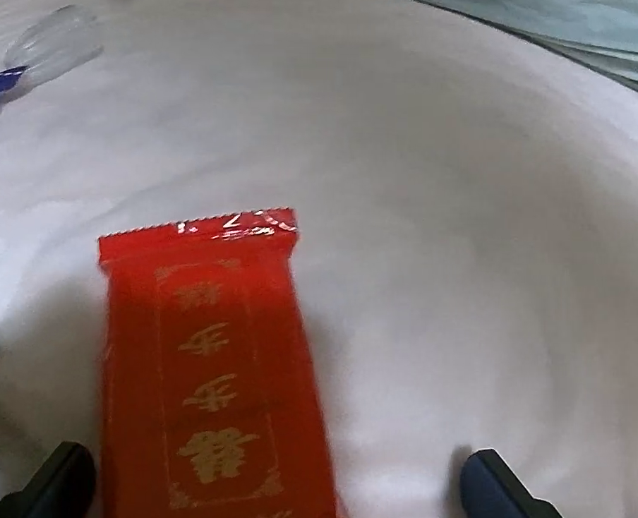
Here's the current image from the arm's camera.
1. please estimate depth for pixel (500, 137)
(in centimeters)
24.2
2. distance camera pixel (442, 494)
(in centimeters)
11.2
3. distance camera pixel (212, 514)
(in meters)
0.090
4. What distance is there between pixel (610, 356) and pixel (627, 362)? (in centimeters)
1.1
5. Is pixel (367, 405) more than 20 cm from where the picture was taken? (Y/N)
N.
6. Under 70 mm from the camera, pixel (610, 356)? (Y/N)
N.
